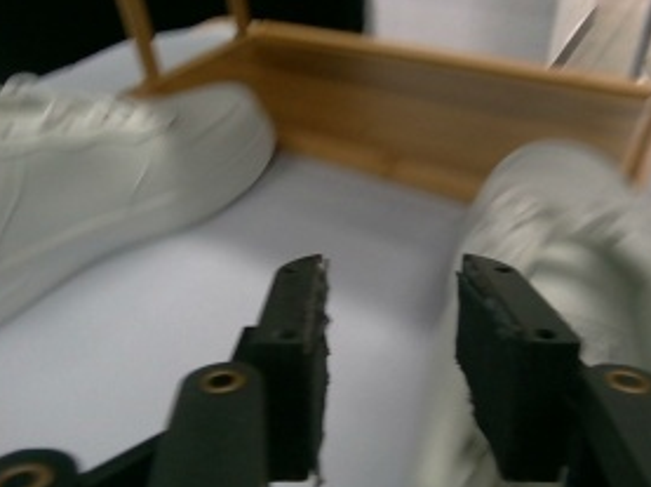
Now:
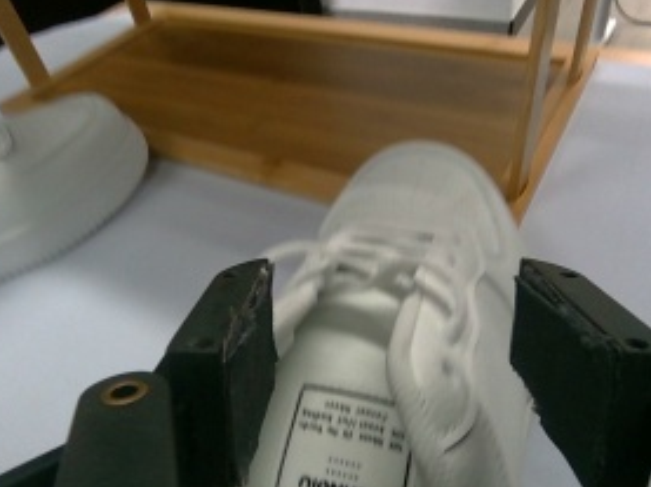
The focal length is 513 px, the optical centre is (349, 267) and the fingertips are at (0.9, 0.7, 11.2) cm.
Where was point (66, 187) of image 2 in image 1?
[214, 162]
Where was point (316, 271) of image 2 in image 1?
[527, 219]
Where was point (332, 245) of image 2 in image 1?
[518, 209]
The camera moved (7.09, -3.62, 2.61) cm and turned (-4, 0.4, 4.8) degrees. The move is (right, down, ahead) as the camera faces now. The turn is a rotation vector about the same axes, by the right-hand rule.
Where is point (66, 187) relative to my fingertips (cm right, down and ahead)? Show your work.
Same point in image 1: (214, 162)
Lens distortion: small
With the camera's turn undone = (214, 162) rotated by (4, -0.4, -4.8) degrees = (198, 136)
Shift in x = 198 - 66 = 132 px
Pixels from centre = 198 - 349 = -151 px
Depth = (focal length * move right - pixels from centre * move ahead) / shift = (513 * 7.09 - (-151) * 2.61) / 132 = (3637.17 - (-394.11)) / 132 = 4031.28 / 132 = 30.5 cm
Right of the camera = (x - centre x) * depth / focal length = (66 - 349) * 30.5 / 513 = -16.8 cm
Down from the camera = (y - centre y) * depth / focal length = (187 - 267) * 30.5 / 513 = -4.8 cm
Offset = (right, down, depth) - fingertips = (-16.8, -4.8, 30.5) - (0.9, 0.7, 11.2) = (-17.7, -5.5, 19.3) cm
Between the fingers? no
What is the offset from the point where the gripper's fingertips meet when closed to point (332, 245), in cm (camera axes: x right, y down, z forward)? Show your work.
Same point in image 1: (518, 209)
Lens distortion: small
With the camera's turn undone = (518, 209) rotated by (4, -0.4, -4.8) degrees = (509, 159)
Shift in x = 509 - 332 = 177 px
Pixels from centre = 509 - 349 = 160 px
Depth = (focal length * move right - pixels from centre * move ahead) / shift = (513 * 7.09 - 160 * 2.61) / 177 = (3637.17 - 417.6) / 177 = 3219.57 / 177 = 18.2 cm
Right of the camera = (x - centre x) * depth / focal length = (332 - 349) * 18.2 / 513 = -0.6 cm
Down from the camera = (y - centre y) * depth / focal length = (245 - 267) * 18.2 / 513 = -0.8 cm
Offset = (right, down, depth) - fingertips = (-0.6, -0.8, 18.2) - (0.9, 0.7, 11.2) = (-1.5, -1.5, 7.0) cm
Between the fingers? no
